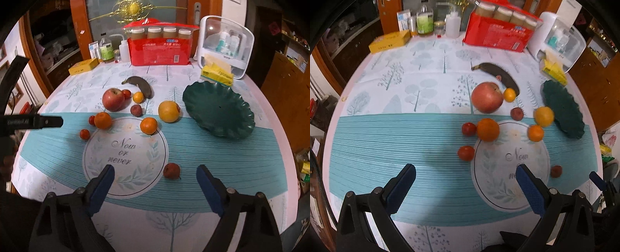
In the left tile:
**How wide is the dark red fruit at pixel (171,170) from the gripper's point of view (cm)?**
~3.1 centimeters

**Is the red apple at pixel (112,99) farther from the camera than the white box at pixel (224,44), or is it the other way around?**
The white box

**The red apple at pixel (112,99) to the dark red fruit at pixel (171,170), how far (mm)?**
~224 millimeters

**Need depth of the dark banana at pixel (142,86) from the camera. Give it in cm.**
~34.7 centimeters

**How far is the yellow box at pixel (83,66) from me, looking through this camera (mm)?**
~507 millimeters

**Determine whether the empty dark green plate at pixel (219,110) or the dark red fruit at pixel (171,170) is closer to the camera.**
The dark red fruit

